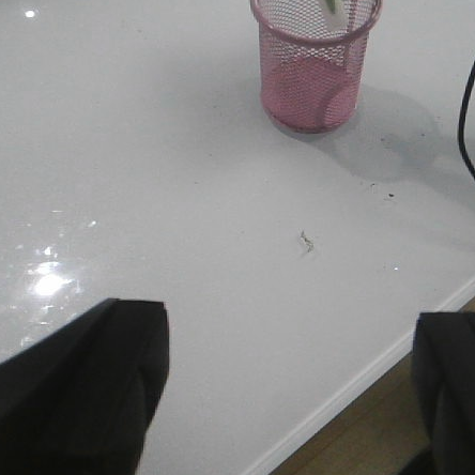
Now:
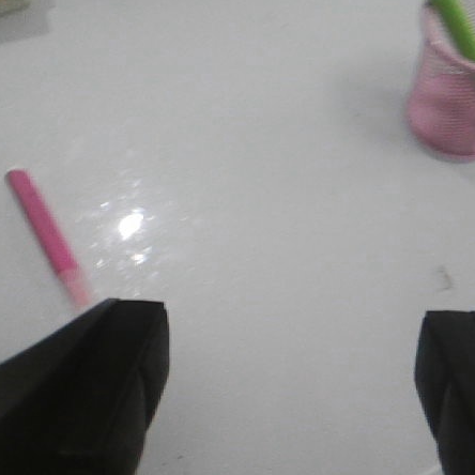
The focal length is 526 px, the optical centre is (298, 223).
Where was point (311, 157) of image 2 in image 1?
[175, 150]
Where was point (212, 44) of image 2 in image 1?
[67, 56]
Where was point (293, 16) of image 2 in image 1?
[146, 23]
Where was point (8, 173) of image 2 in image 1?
out of view
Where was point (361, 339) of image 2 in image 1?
[234, 308]
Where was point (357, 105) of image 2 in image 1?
[215, 97]
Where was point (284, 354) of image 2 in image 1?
hidden
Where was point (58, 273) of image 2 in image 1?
out of view
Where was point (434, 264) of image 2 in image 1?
[298, 230]
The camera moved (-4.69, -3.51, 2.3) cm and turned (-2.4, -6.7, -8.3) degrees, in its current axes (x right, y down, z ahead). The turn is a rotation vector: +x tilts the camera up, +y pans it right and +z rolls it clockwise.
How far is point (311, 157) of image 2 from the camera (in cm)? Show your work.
Match in image 1: (175, 150)
Lens distortion: small
With the camera's turn undone = (175, 150) rotated by (2.4, 6.7, 8.3) degrees = (251, 117)
Parallax in x = 251 - 311 = -60 px
Pixels from centre = 251 - 298 = -47 px
Depth = (focal length * move right - pixels from centre * move ahead) / parallax = (526 * (-4.69) - (-47) * 2.3) / (-60) = (-2466.94 - (-108.1)) / (-60) = -2358.84 / (-60) = 39.3 cm
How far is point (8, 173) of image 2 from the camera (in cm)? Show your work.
Match in image 1: out of view, so can't triangulate
Depth by eye: about 37.8 cm
